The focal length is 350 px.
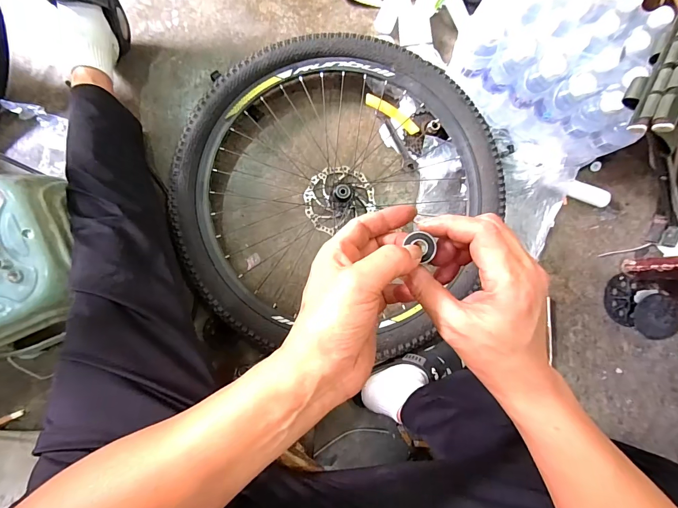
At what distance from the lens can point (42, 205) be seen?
53.5 centimetres

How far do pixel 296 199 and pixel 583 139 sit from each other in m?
0.585

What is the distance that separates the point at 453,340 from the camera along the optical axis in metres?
0.254

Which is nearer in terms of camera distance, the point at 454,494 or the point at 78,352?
the point at 454,494

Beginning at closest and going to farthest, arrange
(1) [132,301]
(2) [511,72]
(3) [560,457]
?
(3) [560,457] → (1) [132,301] → (2) [511,72]

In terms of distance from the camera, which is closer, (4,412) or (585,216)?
(4,412)

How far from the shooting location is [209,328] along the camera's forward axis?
726 mm

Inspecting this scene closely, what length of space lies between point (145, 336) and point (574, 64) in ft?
2.710

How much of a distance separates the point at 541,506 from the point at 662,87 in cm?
61.5

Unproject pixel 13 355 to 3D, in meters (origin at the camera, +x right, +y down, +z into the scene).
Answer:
(-0.619, 0.193, 0.671)

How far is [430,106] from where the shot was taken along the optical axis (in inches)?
28.84

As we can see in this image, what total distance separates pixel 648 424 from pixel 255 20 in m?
1.269

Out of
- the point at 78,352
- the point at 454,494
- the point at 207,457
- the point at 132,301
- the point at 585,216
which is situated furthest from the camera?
the point at 585,216

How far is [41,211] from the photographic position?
0.529 metres

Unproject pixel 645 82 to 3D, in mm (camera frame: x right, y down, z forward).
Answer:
(490, -274, 564)

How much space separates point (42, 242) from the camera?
1.683 ft

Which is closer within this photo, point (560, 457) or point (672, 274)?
point (560, 457)

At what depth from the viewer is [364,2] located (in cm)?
79.2

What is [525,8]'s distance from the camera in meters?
0.645

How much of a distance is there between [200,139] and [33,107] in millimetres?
354

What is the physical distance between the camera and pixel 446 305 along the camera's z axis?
0.255 m

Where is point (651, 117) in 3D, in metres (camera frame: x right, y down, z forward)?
(0.470, -0.206, 0.529)

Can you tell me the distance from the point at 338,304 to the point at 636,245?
3.008 feet
